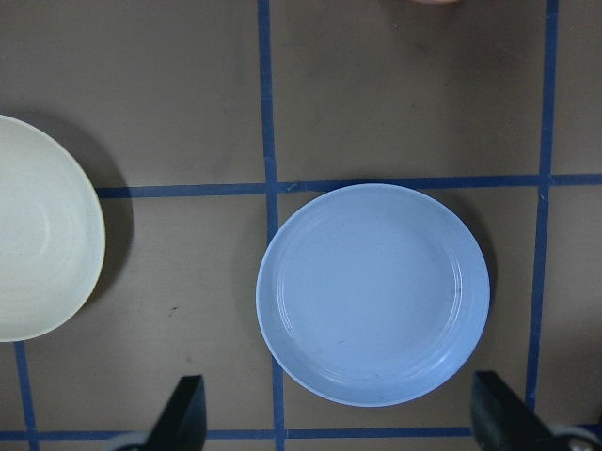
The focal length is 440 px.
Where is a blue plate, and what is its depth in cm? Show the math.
Position in the image: (372, 281)
Endpoints: (257, 295), (488, 295)
Size in pixels = 488 - 257 = 231 px
True size ≈ 20.2 cm
Distance from the camera = focal length · true size / size in pixels = 440 · 20.2 / 231 = 38.5 cm
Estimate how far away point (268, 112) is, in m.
0.38
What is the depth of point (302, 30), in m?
0.37
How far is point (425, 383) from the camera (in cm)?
39.9
